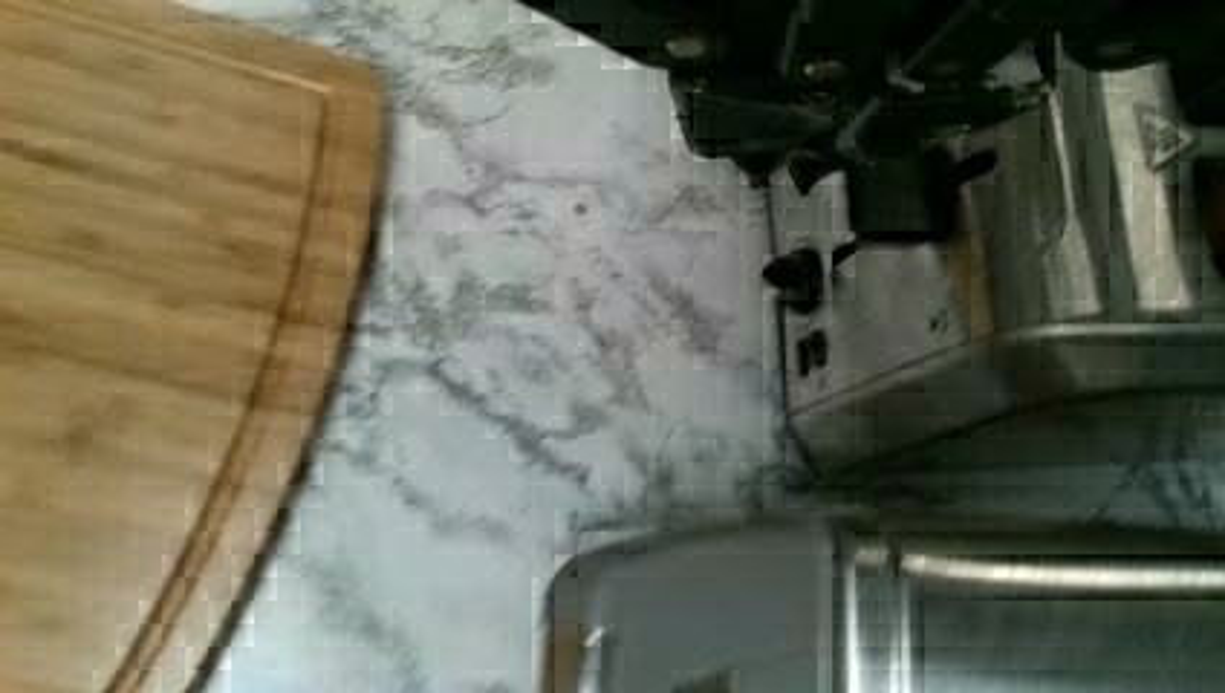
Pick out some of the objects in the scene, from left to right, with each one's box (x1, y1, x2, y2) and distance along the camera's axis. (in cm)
wooden cutting board: [0, 0, 381, 693]; 37.1 cm
silver toaster: [771, 61, 1225, 474]; 26.3 cm

